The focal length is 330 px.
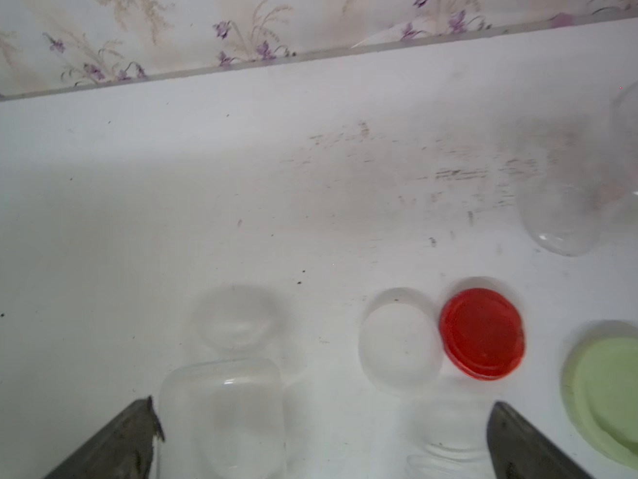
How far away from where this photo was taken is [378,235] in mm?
304

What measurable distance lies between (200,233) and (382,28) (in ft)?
1.02

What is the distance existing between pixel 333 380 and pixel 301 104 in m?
0.27

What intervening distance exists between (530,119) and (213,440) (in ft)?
1.30

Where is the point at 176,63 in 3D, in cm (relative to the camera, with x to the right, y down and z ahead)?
(-19.3, -22.3, 43.9)

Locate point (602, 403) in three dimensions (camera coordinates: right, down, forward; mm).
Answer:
(203, 109, 235)

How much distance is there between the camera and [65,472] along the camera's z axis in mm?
70

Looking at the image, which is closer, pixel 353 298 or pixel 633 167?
pixel 633 167

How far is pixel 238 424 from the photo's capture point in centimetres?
27.4

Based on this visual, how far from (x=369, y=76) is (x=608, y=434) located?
354 millimetres

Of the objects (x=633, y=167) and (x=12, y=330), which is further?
(x=12, y=330)

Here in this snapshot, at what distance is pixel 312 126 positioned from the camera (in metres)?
0.35

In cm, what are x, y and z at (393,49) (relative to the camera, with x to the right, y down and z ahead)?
(8.5, -20.3, 37.2)

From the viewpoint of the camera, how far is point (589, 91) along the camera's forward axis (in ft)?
1.03

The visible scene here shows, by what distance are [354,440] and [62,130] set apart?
474mm

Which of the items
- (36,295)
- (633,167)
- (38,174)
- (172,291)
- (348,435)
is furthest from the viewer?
(38,174)

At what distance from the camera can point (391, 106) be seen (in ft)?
1.14

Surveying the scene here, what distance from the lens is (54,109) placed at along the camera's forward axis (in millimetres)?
425

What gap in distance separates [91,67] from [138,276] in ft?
1.02

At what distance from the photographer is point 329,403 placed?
267 mm

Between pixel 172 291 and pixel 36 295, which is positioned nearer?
pixel 172 291

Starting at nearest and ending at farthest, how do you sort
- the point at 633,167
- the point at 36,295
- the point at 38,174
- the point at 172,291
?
the point at 633,167 → the point at 172,291 → the point at 36,295 → the point at 38,174

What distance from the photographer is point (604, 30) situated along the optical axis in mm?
334
